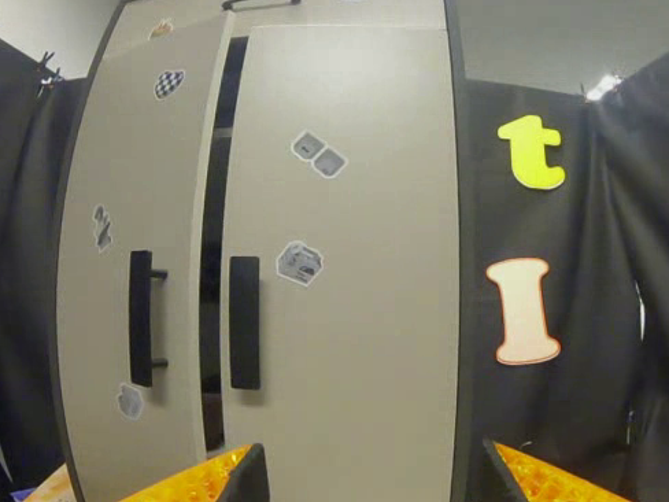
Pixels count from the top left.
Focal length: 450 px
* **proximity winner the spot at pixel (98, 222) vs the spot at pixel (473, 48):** spot at pixel (98, 222)
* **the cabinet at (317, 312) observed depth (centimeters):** 46.0
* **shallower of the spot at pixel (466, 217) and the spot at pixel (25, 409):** spot at pixel (466, 217)
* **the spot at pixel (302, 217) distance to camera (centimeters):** 47.9
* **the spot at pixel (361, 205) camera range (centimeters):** 47.9
